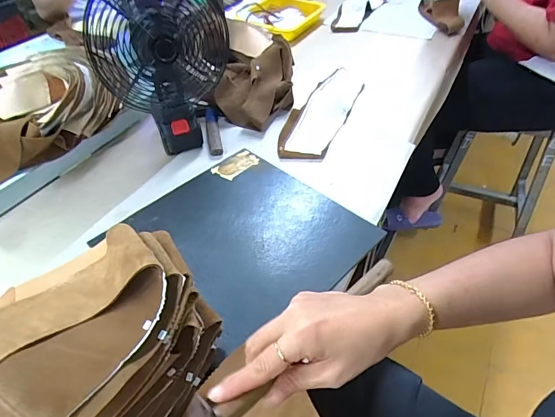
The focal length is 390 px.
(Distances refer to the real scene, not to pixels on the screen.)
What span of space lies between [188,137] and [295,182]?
0.763 ft

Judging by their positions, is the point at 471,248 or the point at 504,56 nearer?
the point at 504,56

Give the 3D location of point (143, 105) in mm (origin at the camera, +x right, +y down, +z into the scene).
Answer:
(-230, -177, 663)

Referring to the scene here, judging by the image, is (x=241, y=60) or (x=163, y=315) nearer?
(x=163, y=315)

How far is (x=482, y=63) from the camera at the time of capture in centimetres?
106.0

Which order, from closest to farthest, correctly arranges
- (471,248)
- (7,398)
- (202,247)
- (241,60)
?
(7,398), (202,247), (241,60), (471,248)

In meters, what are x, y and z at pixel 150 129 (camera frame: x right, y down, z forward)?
(-0.250, -0.154, 0.756)

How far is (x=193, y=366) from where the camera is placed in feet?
1.25

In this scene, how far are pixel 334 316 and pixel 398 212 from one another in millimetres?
1153

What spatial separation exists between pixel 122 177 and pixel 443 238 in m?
1.25

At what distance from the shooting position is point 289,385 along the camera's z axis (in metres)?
0.29

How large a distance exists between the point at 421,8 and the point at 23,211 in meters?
1.19

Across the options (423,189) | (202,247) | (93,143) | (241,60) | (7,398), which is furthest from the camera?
(423,189)

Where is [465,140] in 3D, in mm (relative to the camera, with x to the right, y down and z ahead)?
(609, -220, 1250)

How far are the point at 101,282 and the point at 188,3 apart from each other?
64.5 centimetres

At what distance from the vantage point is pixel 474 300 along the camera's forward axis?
1.103ft

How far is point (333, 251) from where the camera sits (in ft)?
1.74

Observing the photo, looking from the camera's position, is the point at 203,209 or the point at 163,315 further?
the point at 203,209

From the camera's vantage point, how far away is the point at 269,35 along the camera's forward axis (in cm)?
85.6

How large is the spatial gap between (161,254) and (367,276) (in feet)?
0.67

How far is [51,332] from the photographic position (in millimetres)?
317

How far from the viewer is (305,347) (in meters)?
0.28

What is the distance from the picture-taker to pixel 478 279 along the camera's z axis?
1.109 feet
